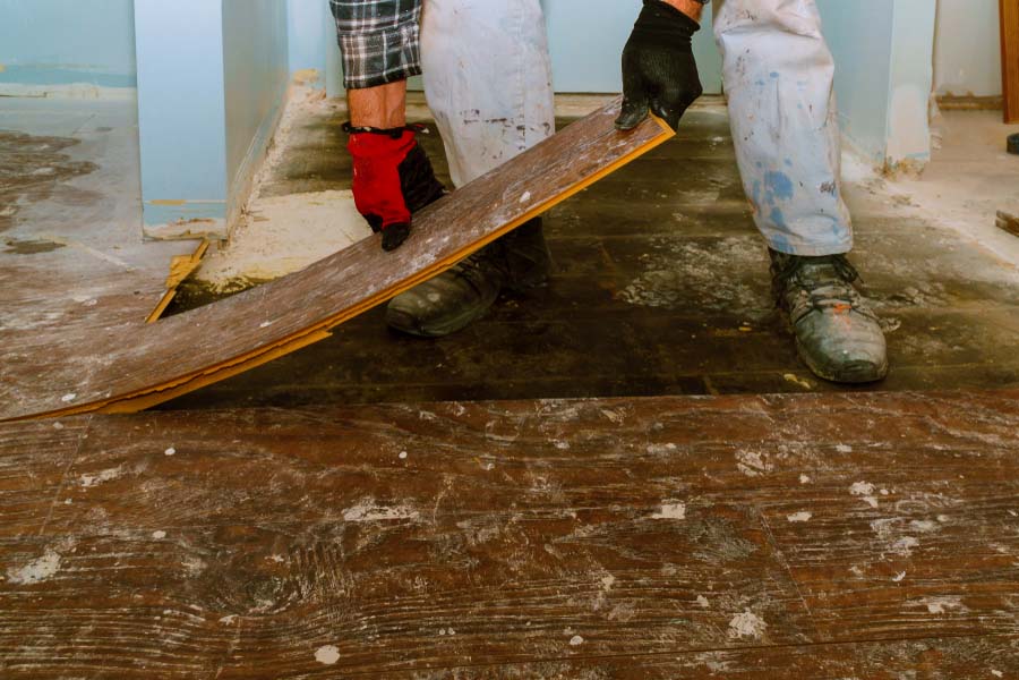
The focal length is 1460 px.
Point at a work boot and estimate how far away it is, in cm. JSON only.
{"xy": [472, 285], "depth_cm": 243.1}
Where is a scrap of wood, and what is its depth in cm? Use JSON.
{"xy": [322, 285], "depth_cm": 211.1}
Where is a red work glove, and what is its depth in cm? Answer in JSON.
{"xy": [391, 179], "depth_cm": 214.7}
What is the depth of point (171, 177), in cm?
271.6
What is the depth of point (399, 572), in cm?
169.3
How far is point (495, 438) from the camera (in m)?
1.919
